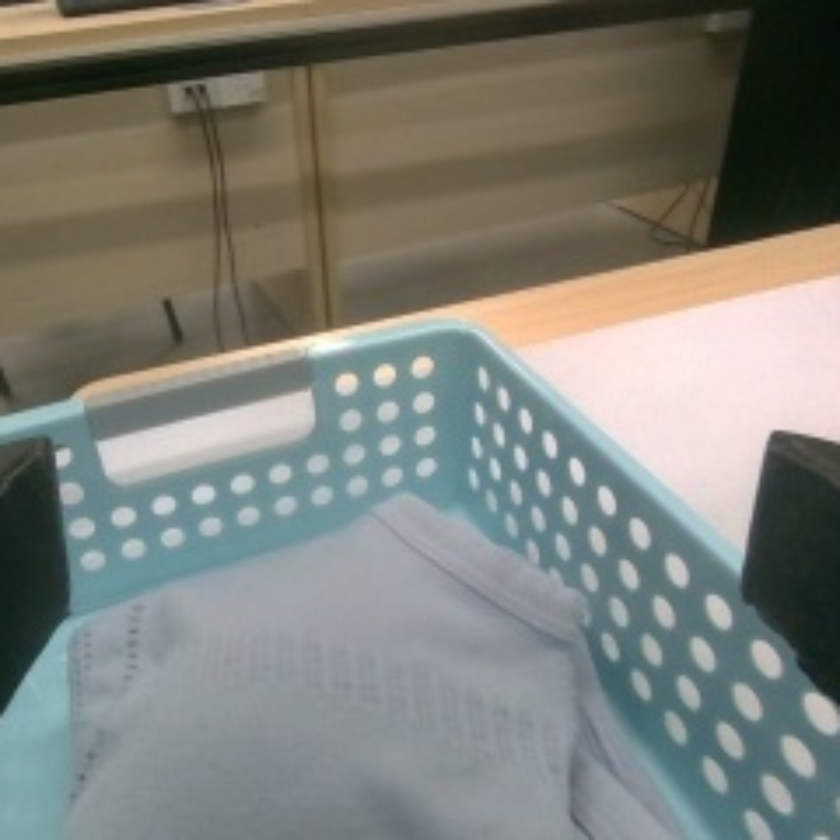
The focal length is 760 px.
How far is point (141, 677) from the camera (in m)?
0.207
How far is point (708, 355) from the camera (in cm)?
41.1
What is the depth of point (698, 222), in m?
2.065
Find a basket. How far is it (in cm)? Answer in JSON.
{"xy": [222, 463], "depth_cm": 28.4}
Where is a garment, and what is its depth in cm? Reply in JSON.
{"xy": [341, 691], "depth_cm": 18.1}
